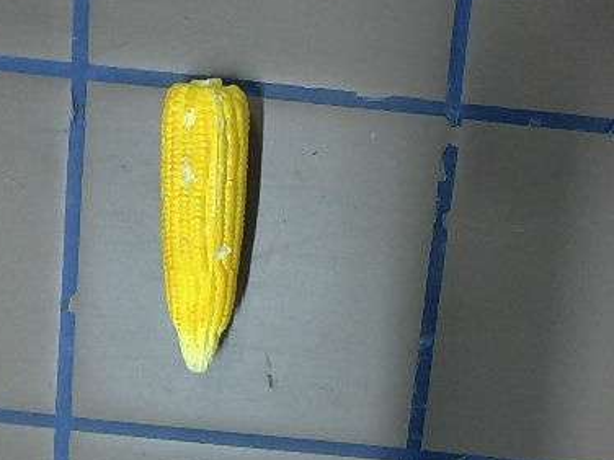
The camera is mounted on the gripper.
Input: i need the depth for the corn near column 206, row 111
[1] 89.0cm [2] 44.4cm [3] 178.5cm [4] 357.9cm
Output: [2]
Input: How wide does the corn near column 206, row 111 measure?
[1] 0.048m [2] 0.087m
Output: [1]
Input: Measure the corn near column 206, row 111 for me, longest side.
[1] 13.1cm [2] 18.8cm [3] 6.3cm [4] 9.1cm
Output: [2]
